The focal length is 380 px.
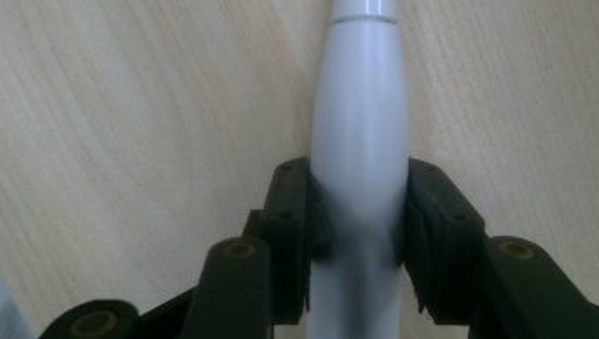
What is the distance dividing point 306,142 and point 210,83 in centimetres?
3.1

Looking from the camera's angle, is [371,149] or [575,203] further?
[575,203]

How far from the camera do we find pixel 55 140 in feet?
0.371

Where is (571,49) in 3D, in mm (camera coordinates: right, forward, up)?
(74, 98, 33)

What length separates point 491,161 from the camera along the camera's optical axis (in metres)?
0.107

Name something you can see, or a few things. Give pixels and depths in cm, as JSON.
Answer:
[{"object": "white toothbrush", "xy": [360, 117], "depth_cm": 8.1}]

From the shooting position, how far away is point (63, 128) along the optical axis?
4.41 inches

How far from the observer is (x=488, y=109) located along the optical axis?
104mm

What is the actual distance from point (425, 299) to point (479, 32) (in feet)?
0.233

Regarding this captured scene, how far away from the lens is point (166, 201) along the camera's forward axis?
0.379ft

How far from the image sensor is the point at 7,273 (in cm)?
12.4

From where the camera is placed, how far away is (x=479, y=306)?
0.227 ft

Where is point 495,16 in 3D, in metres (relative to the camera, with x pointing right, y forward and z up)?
(0.052, 0.098, 0.041)

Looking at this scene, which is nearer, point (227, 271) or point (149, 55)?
point (227, 271)

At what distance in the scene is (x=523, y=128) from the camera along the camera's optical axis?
4.10 inches

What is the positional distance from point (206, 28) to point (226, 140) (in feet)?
0.101

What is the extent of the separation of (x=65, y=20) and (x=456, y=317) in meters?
0.121

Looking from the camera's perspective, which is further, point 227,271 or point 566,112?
point 566,112
